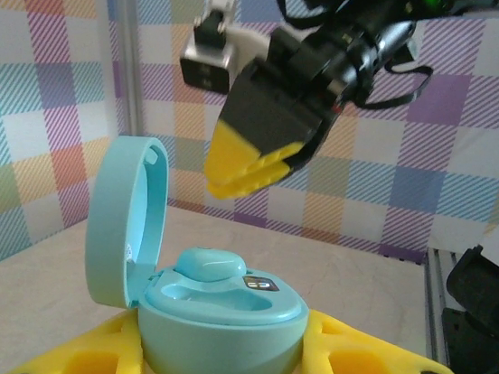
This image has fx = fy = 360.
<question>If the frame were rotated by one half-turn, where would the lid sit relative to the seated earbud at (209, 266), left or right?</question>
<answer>Right.</answer>
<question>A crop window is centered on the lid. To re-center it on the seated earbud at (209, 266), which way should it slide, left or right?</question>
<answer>Right.</answer>
